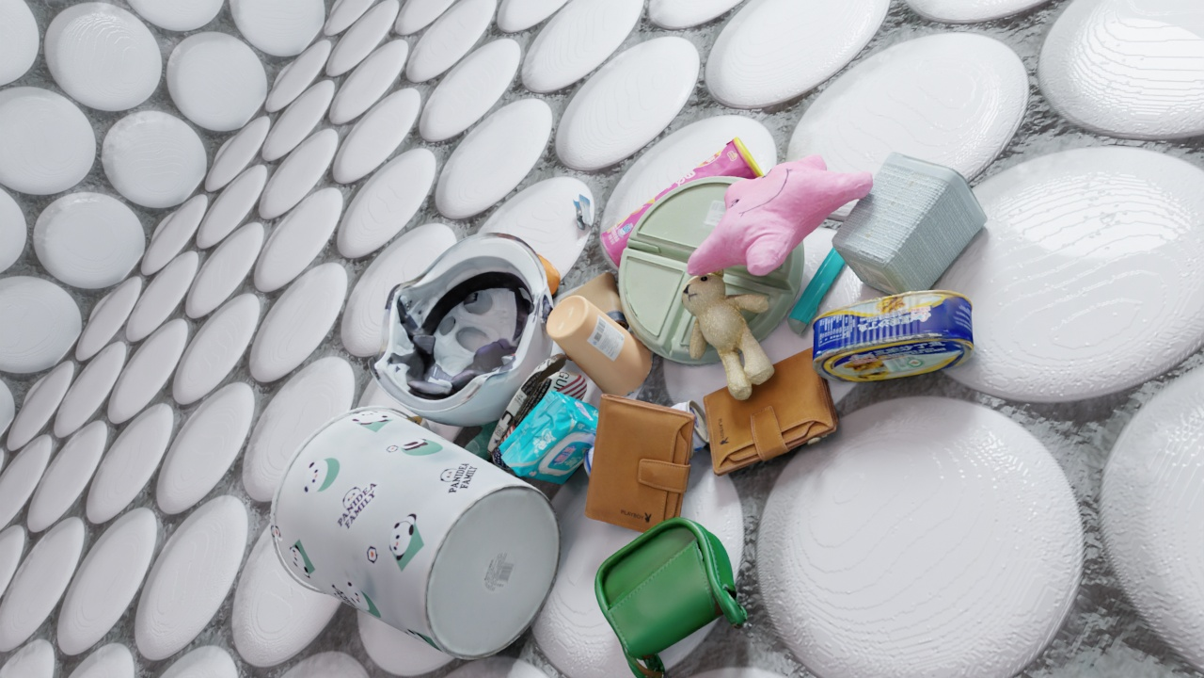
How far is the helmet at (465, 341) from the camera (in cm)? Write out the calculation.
Edge pixels: (467, 237), (467, 427)
Physical span ~ 24.3 cm
Span in pixels = 427 - 237 = 190 px
Focal length ~ 860 px
Depth = focal length * physical span / span in pixels = 860 * 24.3 / 190 = 110.0 cm
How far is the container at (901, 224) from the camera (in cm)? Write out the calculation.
Edge pixels: (953, 169), (867, 286)
Physical span ~ 14.3 cm
Span in pixels = sqrt((953 - 867)**2 + (286 - 169)**2) = 145 px
Depth = focal length * physical span / span in pixels = 860 * 14.3 / 145 = 84.8 cm
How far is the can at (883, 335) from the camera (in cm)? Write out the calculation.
Edge pixels: (812, 348), (973, 326)
Physical span ~ 15.1 cm
Span in pixels = sqrt((973 - 812)**2 + (348 - 326)**2) = 162 px
Depth = focal length * physical span / span in pixels = 860 * 15.1 / 162 = 80.2 cm
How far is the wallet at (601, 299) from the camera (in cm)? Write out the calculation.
Edge pixels: (558, 297), (628, 326)
Physical span ~ 9.7 cm
Span in pixels = sqrt((628 - 558)**2 + (326 - 297)**2) = 76 px
Depth = focal length * physical span / span in pixels = 860 * 9.7 / 76 = 109.8 cm
